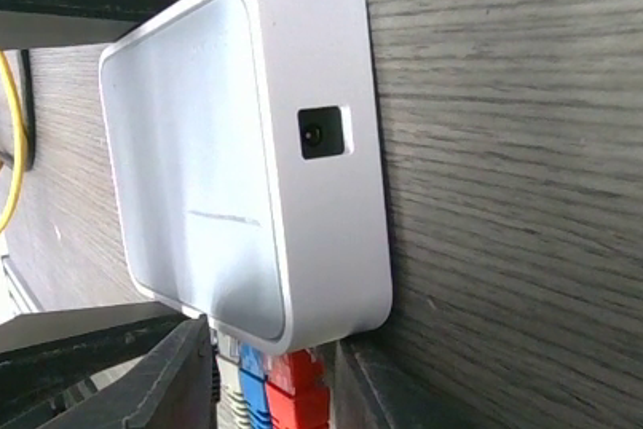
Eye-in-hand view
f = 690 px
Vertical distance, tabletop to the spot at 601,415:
0.0 centimetres
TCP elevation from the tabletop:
1.8 centimetres
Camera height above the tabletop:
7.8 centimetres
